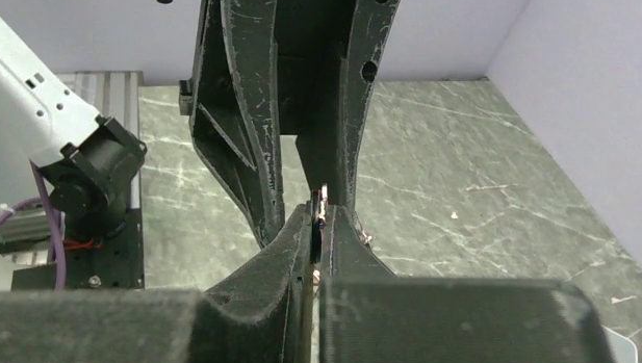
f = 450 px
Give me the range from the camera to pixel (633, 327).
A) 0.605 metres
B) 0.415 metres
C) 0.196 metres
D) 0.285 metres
A
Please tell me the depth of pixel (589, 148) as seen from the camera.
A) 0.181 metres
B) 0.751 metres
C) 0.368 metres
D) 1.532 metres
B
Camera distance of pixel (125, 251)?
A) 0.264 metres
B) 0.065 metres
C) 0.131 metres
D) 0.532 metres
D
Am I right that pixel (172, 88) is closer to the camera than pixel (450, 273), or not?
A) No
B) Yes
A
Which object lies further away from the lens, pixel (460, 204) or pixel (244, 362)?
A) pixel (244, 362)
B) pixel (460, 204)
B
